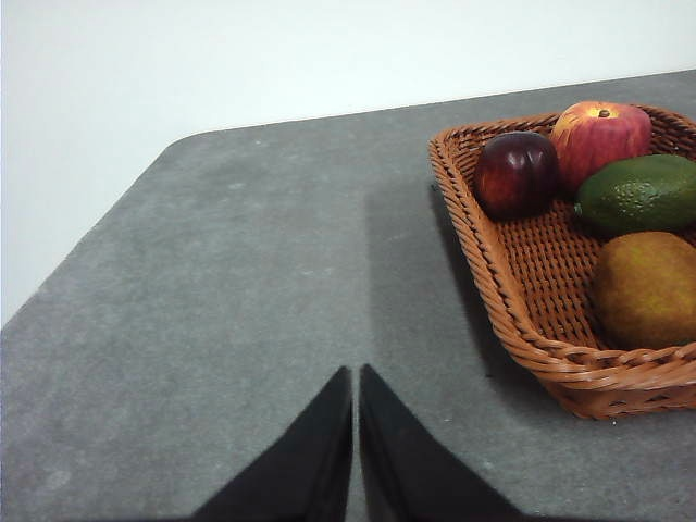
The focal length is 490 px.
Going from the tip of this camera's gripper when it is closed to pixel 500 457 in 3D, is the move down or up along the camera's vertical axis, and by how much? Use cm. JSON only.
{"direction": "down", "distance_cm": 6.1}

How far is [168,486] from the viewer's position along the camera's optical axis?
239mm

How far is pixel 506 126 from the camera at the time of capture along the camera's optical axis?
0.417 meters

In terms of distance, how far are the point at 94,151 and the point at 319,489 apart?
0.773 meters

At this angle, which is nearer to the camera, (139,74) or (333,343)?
(333,343)

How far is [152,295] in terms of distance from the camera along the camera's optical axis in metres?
0.378

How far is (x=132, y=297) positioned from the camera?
379 millimetres

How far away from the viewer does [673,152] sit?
14.79 inches

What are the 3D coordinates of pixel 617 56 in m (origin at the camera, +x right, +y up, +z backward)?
(0.360, 0.285, -0.685)

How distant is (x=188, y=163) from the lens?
0.627 metres

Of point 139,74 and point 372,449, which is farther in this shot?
point 139,74

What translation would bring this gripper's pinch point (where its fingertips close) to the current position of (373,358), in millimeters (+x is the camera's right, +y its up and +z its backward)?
(9, -28, -170)

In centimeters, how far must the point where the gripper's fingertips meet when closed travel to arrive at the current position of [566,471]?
14.8

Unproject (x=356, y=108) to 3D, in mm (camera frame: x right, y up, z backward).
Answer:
(0, 219, -705)

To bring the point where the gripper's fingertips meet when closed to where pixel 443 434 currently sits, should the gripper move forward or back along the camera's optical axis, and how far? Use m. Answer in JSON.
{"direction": "forward", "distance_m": 0.120}

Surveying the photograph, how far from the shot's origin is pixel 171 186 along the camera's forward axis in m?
0.565

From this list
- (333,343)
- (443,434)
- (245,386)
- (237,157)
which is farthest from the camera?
(237,157)

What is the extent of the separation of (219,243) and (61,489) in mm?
231

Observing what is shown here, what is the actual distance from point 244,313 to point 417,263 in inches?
5.17

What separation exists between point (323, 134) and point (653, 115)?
0.381 m

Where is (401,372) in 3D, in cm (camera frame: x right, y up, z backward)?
(2.6, -6.3, -28.1)

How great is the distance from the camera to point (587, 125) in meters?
0.356

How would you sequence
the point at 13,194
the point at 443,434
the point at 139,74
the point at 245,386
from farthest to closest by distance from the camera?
the point at 13,194, the point at 139,74, the point at 245,386, the point at 443,434

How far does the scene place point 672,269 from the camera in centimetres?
24.2

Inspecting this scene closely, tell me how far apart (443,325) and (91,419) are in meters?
0.212

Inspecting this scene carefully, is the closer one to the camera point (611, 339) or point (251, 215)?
point (611, 339)

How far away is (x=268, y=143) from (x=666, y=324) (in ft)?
1.732
